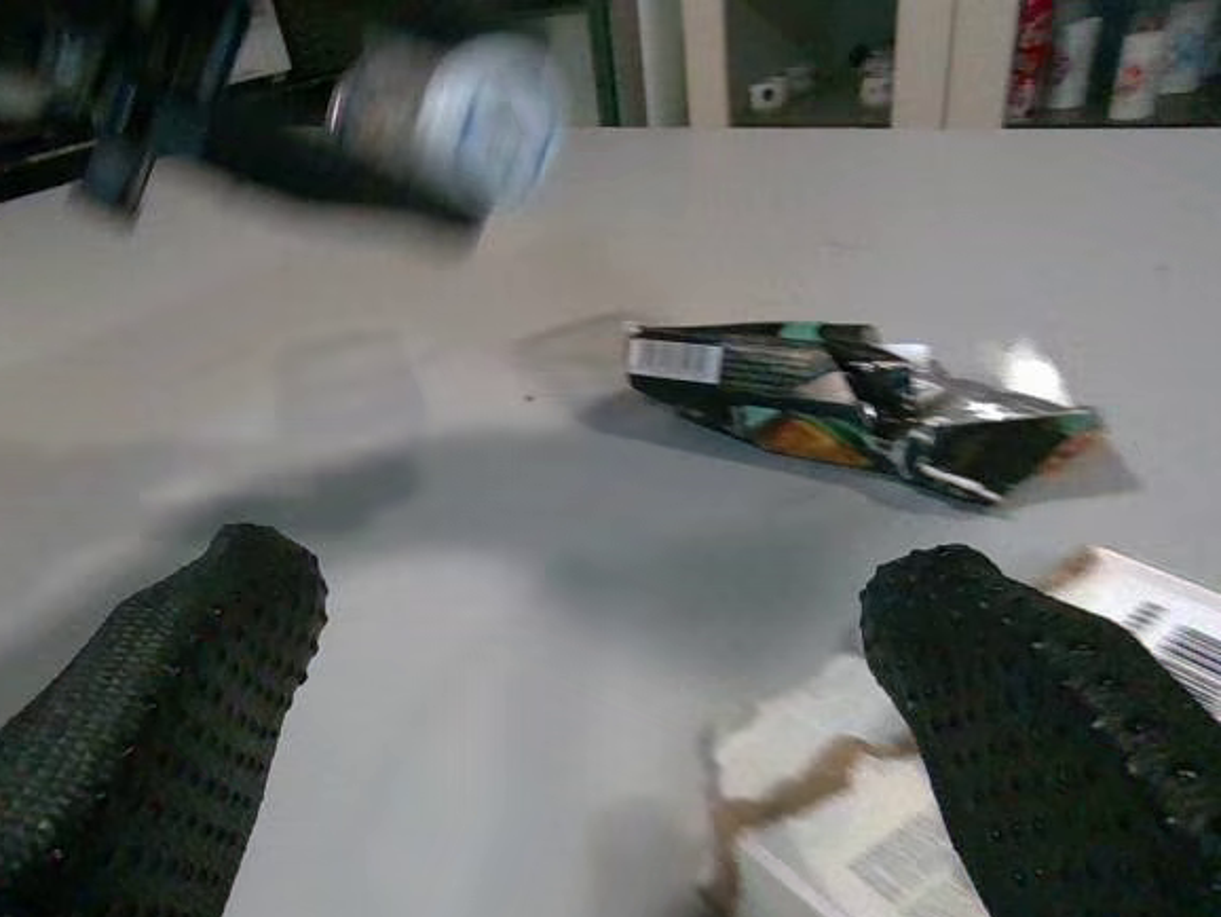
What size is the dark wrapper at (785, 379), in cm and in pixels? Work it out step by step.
True size: about 12.4 cm
Edges: (631, 340), (1073, 453)
Size in pixels = sqrt((1073 - 631)^2 + (453 - 340)^2) = 456 px
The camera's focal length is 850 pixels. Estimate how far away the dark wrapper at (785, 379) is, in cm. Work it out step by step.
Depth = focal length * true size / size in pixels = 850 * 12.4 / 456 = 23.1 cm
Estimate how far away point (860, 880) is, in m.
0.124
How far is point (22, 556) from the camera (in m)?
0.264
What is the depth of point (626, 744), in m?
0.160
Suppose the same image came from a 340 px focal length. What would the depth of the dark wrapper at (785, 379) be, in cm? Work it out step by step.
Depth = focal length * true size / size in pixels = 340 * 12.4 / 456 = 9.2 cm
